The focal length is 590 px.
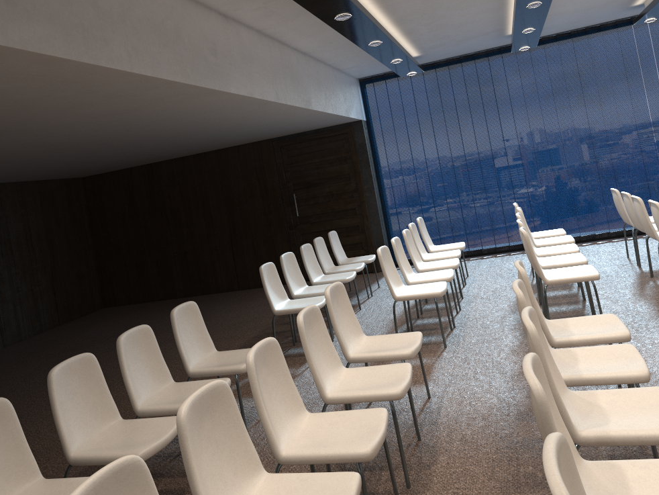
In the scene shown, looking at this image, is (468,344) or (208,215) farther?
(208,215)

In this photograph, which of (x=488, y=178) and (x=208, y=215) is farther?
(x=208, y=215)

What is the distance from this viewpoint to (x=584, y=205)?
878 cm

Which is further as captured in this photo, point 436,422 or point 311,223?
point 311,223

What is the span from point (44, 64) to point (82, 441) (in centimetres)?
198

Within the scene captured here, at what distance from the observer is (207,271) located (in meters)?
10.5

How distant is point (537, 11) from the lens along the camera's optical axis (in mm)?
5726

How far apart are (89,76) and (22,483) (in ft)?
7.02

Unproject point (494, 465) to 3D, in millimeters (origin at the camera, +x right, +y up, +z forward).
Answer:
(850, -1110, 3242)

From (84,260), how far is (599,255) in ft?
27.9

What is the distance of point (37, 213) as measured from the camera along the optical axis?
982cm

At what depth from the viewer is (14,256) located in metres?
9.31

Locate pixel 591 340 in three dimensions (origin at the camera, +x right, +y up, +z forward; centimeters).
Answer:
(147, -51, 342)

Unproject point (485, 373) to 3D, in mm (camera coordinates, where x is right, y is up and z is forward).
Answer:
(1149, -909, 4523)

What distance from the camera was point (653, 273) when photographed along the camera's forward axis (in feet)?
21.1

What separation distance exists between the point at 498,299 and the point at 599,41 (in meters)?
4.51

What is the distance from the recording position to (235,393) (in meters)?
5.09

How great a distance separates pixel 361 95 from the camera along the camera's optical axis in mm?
9495

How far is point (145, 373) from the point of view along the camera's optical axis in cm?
387

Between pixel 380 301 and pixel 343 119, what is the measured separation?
9.50 ft

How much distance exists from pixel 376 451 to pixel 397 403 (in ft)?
5.52

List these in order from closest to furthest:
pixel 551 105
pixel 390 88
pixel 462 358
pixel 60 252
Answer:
pixel 462 358 → pixel 551 105 → pixel 390 88 → pixel 60 252

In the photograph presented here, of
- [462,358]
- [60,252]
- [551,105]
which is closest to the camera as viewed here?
[462,358]
